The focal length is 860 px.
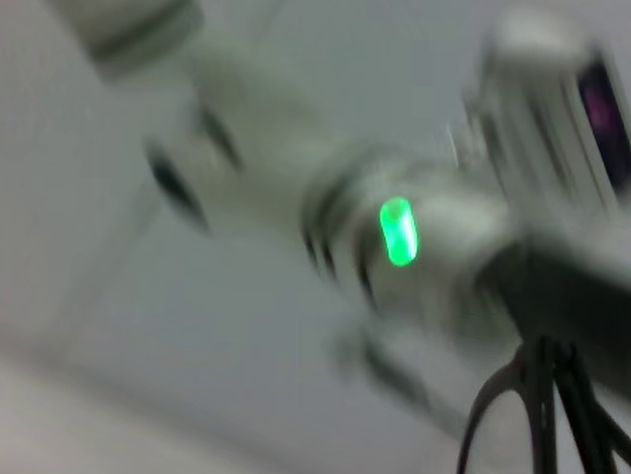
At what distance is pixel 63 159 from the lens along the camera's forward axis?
681 millimetres

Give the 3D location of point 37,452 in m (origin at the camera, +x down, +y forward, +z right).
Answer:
(0.150, 0.605, -0.195)

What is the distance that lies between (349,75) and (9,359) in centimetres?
36.9

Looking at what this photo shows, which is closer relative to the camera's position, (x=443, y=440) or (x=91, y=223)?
(x=91, y=223)

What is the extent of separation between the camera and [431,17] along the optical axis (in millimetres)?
736

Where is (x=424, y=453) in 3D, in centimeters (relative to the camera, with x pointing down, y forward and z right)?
(20.4, 83.0, 10.3)

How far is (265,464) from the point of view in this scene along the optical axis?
79.0 centimetres

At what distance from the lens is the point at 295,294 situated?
0.760 m

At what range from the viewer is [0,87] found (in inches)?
25.93

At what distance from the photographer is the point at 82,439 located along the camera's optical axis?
675mm

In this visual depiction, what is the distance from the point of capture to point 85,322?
0.715 meters

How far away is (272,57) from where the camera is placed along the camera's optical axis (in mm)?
708

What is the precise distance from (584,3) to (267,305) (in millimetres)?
387

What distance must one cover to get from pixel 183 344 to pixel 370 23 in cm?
31.8

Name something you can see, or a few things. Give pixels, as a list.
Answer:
- green light (396, 232)
- glasses (548, 429)

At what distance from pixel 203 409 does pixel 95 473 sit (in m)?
0.149
